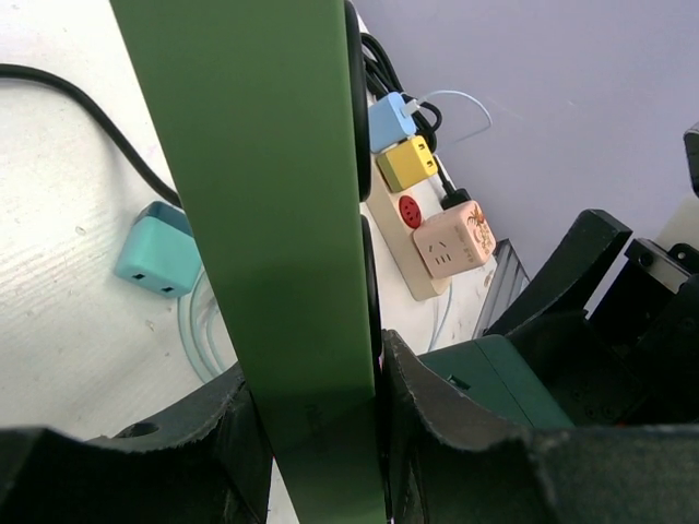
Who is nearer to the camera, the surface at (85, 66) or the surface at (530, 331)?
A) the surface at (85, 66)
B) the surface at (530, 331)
B
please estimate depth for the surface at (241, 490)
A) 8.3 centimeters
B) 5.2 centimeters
A
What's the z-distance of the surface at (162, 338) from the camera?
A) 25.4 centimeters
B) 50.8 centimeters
A
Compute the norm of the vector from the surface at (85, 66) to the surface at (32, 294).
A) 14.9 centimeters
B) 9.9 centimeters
A
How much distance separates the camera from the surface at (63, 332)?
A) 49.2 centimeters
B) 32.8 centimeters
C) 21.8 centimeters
C
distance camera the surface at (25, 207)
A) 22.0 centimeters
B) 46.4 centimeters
A
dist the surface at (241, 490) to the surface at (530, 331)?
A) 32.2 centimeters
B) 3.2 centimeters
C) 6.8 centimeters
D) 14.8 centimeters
D
